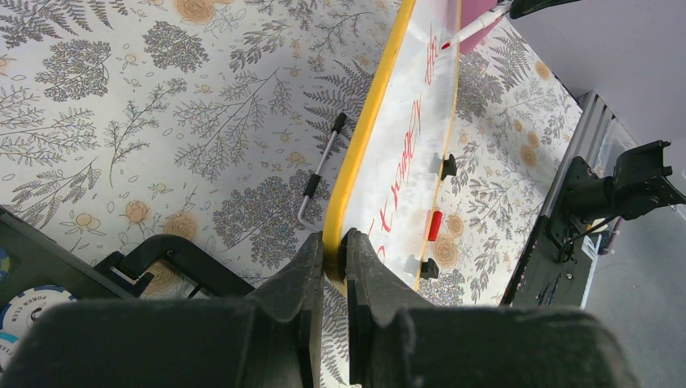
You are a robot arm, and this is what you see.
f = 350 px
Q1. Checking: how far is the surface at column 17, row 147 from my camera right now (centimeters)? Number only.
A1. 28.1

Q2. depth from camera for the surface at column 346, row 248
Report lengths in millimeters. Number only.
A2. 129

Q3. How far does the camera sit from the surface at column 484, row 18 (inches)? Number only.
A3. 10.8

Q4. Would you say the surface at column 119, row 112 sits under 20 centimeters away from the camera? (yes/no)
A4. No.

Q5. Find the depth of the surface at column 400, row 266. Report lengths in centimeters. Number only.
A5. 28.7

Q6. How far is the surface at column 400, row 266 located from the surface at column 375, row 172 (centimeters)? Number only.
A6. 14.0

